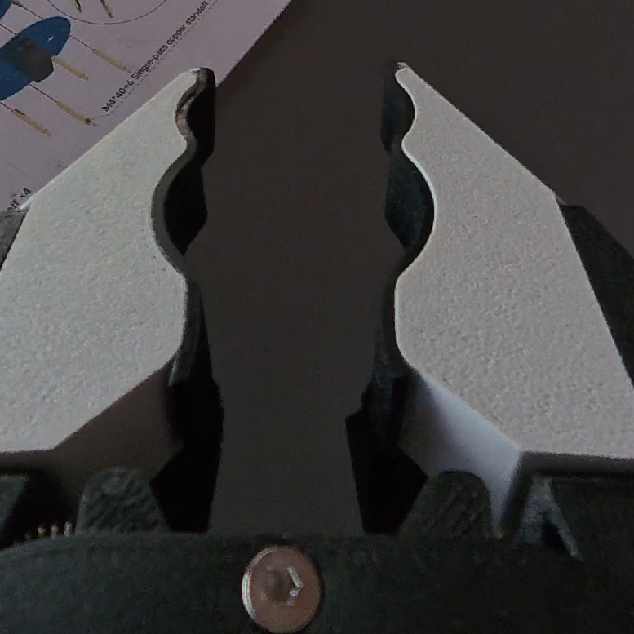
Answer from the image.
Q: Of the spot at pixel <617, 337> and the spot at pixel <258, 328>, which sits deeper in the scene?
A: spot at pixel <258, 328>
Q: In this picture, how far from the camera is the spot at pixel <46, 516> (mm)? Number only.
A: 72
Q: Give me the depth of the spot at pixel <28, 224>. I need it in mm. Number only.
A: 90
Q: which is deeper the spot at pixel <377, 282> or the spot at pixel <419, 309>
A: spot at pixel <377, 282>
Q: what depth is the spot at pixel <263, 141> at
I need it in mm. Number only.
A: 196
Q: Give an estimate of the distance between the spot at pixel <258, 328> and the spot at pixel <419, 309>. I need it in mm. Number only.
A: 107
